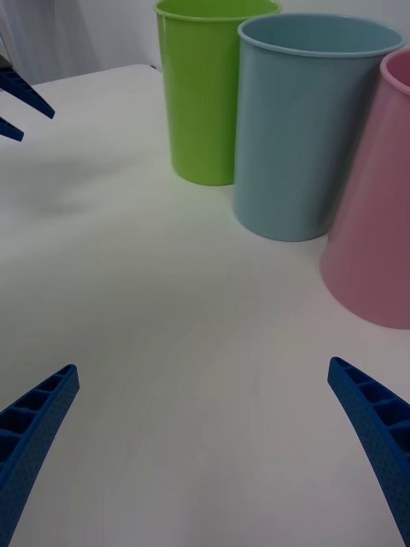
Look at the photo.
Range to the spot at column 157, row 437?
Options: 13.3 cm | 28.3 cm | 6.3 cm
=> 28.3 cm
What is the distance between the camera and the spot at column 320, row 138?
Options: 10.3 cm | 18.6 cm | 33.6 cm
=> 33.6 cm
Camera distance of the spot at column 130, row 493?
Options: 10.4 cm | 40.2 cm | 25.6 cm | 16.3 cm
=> 25.6 cm
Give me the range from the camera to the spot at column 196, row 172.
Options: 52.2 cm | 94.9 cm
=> 52.2 cm
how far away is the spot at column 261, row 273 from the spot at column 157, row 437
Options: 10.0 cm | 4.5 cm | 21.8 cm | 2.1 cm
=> 21.8 cm
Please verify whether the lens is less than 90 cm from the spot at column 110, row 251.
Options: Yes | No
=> Yes
